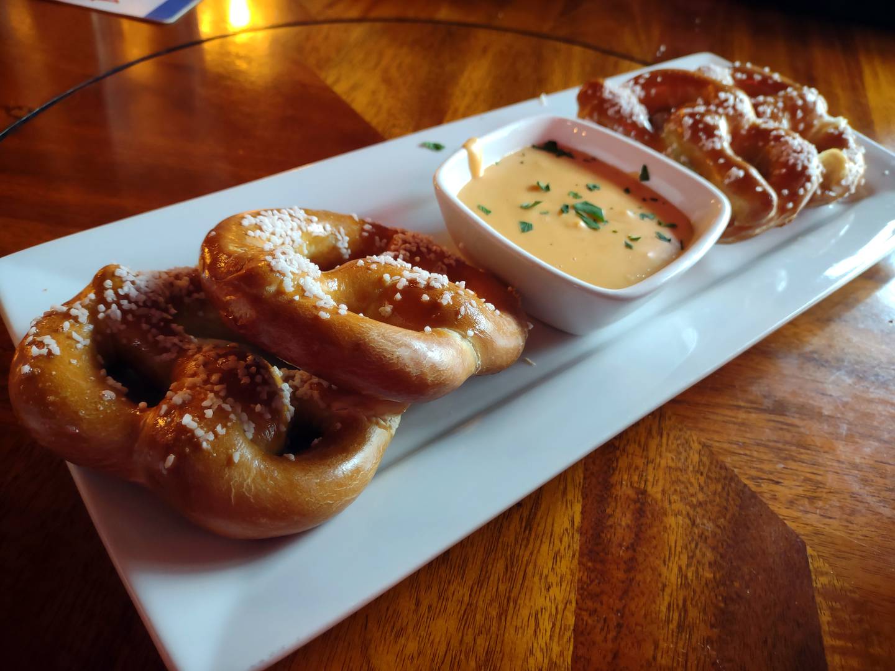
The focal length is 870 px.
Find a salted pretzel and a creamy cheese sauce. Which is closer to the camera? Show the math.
Salted pretzel: pixel (191, 408), depth ≈ 23.8 cm
Creamy cheese sauce: pixel (580, 215), depth ≈ 33.6 cm
Depths: 23.8 < 33.6
Closer: salted pretzel
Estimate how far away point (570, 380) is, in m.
0.30
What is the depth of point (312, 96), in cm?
41.9
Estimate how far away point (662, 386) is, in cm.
30.4
